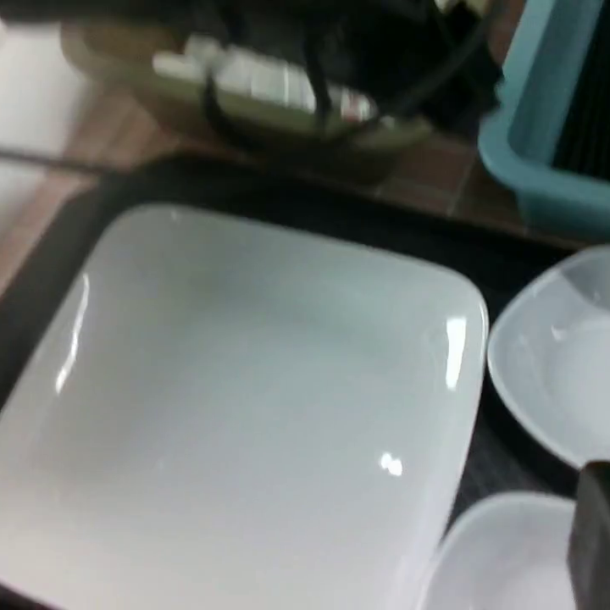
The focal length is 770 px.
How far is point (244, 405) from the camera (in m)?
0.418
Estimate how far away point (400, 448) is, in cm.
40.1
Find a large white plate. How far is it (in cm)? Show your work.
Position in the image: (219, 464)
Edges: (18, 383), (457, 484)
Span in pixels = √((457 − 18)² + (484 − 383)²) = 450 px
Real span ≈ 24.3 cm
Distance from the camera = focal length × real span ÷ span in pixels = 770 × 24.3 ÷ 450 = 41.6 cm
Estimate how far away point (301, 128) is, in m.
0.409
